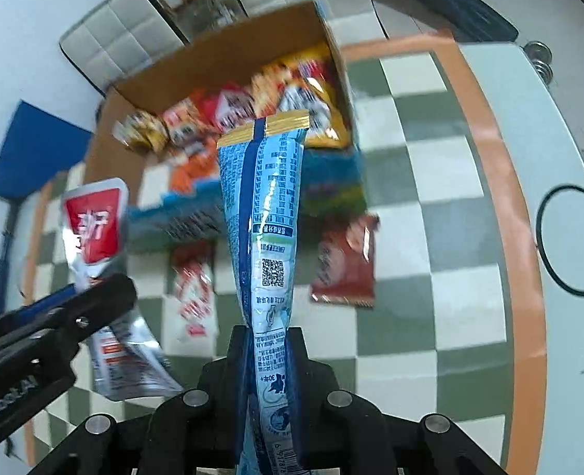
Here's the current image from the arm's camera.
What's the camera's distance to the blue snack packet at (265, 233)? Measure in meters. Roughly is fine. I'd estimate 0.11 meters.
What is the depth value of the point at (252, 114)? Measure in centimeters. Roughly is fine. Its depth is about 41 centimeters.
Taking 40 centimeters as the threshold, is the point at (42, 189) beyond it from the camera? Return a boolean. true
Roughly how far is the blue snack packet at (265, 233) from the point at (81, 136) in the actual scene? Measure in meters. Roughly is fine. It comes to 1.01 meters.
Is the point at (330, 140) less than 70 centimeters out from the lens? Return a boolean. true
